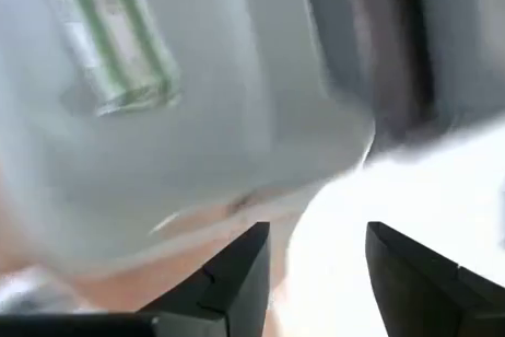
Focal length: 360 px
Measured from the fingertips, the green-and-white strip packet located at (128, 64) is 0.14 metres away.
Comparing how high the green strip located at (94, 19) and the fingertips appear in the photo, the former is higher.
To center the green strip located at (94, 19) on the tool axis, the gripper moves 0.11 metres left and 0.07 metres up.
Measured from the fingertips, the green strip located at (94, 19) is 0.16 metres away.
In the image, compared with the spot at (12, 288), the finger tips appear higher.
